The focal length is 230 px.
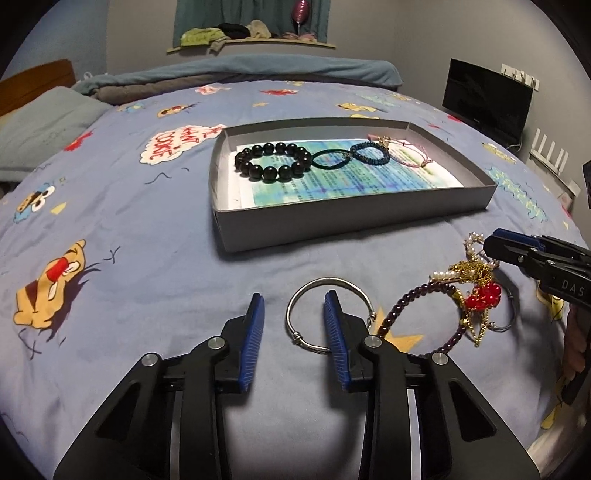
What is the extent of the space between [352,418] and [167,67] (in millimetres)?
1318

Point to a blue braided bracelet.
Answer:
[369,153]

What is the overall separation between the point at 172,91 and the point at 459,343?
3.912 feet

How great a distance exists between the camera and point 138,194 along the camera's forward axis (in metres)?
0.200

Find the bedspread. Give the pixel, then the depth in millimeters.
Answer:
(111, 207), 183 millimeters

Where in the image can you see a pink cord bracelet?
[412,155]

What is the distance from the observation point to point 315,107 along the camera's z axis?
1.527 feet

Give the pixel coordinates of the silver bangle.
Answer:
(328, 280)

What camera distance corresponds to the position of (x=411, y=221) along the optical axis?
176mm

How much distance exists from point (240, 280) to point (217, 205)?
61 mm

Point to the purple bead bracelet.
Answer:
(414, 318)

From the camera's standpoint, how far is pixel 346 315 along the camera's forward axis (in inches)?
3.76

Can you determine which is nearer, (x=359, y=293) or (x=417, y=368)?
(x=417, y=368)

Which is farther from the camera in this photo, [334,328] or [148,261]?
[148,261]

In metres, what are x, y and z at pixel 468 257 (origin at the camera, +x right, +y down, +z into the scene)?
(0.143, 0.011, 0.148)

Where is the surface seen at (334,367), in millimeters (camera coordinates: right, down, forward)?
(19, 61, 100)

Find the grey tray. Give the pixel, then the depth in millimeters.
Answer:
[355,222], 159 millimeters

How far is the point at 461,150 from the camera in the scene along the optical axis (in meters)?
0.355

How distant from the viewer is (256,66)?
2.773 ft

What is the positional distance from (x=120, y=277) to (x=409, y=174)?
0.309 metres

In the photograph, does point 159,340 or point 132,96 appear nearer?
point 159,340

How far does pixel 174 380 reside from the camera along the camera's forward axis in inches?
2.42

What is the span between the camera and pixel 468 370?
9.2 centimetres
